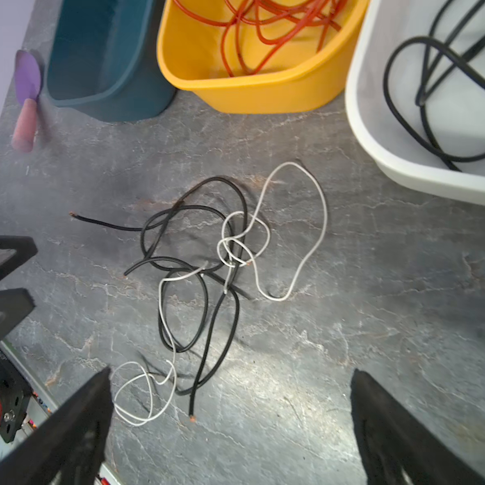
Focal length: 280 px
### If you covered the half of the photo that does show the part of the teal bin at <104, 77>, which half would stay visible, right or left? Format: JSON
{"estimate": "right"}

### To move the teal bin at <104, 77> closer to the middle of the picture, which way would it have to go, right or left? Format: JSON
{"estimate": "right"}

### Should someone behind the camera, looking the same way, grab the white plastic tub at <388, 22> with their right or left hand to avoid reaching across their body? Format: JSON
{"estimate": "right"}

